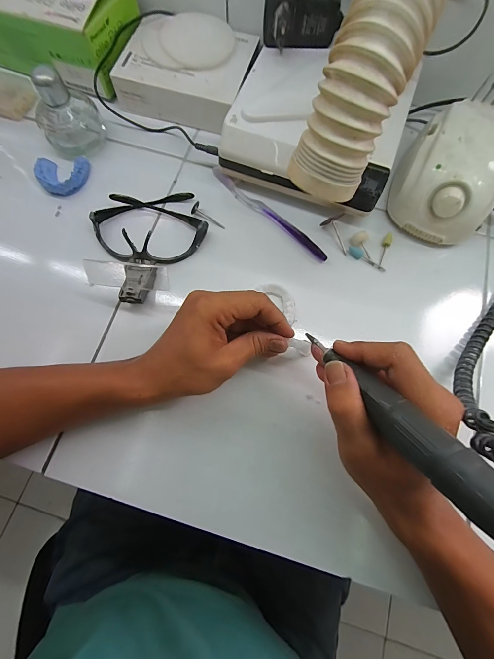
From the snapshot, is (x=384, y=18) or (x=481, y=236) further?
(x=481, y=236)

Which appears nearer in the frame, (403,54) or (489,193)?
(403,54)

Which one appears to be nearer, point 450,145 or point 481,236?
point 450,145

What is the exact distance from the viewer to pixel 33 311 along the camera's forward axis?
0.648 m

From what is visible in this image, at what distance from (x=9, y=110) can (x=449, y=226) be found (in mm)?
582

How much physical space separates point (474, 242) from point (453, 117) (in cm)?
14.5

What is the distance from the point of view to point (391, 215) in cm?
36.9

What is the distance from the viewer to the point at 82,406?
10.56 inches

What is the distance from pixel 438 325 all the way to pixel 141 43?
52.0 cm

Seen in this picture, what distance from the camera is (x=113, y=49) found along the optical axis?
386mm

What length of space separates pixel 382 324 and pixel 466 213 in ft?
0.480

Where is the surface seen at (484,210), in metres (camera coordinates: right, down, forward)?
(0.258, -0.129, 0.323)

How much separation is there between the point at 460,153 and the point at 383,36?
0.190 meters

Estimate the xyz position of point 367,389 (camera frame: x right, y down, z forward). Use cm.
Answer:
(8.2, 4.1, 20.3)

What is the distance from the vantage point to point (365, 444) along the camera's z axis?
0.199 meters

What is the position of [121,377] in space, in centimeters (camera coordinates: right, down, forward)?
(-10.9, 4.2, 25.6)

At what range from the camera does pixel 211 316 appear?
0.247 metres

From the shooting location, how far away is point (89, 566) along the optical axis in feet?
1.425

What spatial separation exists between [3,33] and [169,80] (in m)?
0.238

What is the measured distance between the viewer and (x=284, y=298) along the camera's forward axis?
336 mm

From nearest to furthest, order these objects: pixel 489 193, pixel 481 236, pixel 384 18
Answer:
1. pixel 384 18
2. pixel 489 193
3. pixel 481 236

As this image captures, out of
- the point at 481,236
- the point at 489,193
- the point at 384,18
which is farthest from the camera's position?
the point at 481,236

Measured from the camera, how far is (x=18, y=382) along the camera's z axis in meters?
0.246
